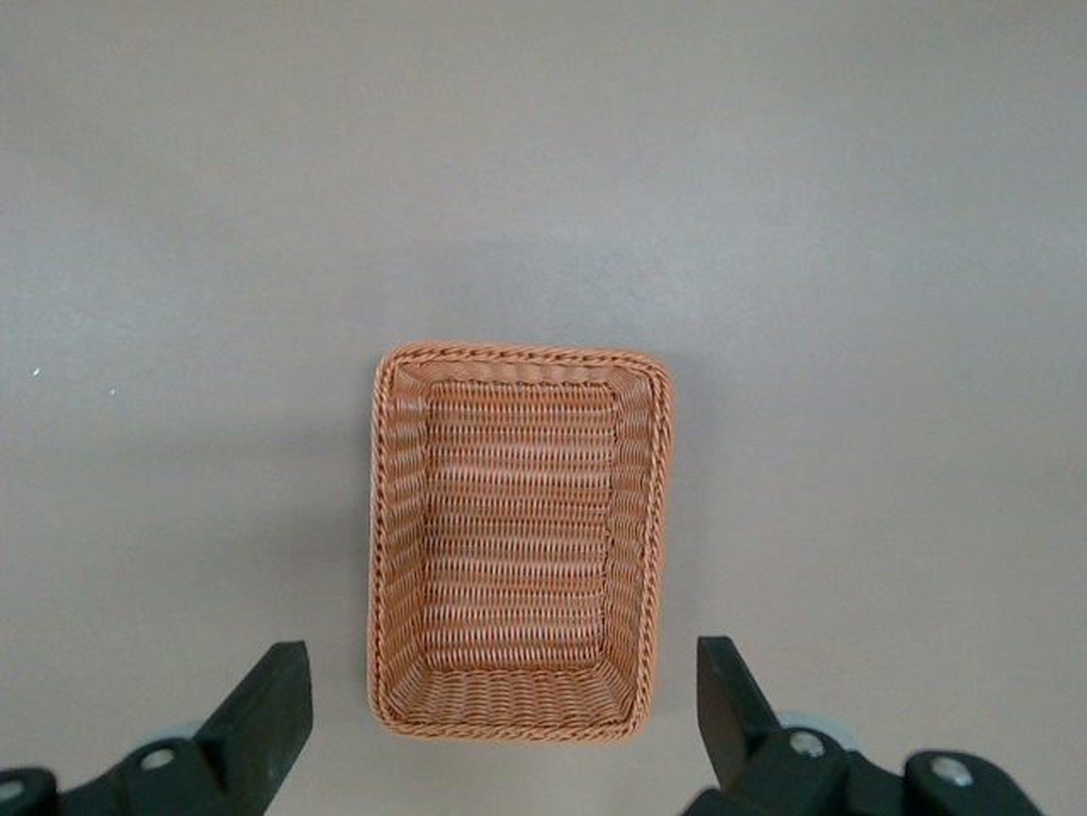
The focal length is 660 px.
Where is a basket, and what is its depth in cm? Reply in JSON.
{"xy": [522, 454], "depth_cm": 58.6}
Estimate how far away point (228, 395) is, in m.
0.576
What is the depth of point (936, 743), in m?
0.630
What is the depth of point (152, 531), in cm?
58.8
